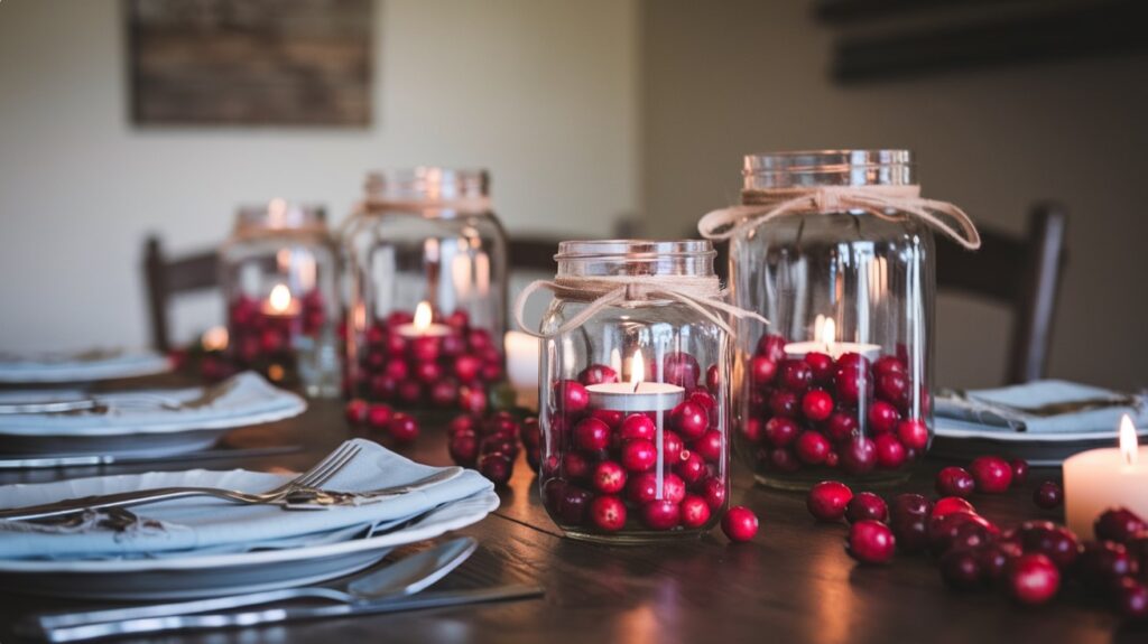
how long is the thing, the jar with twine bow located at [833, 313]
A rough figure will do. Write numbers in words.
Seventeen centimetres

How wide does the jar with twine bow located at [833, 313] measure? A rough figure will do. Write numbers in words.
Ten centimetres

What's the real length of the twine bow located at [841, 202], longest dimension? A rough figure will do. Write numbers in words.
Thirteen centimetres

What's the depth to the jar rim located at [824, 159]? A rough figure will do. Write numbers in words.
One hundred one centimetres

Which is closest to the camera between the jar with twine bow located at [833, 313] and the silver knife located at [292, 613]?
The silver knife

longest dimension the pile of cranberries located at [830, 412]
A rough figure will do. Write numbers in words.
Nine centimetres

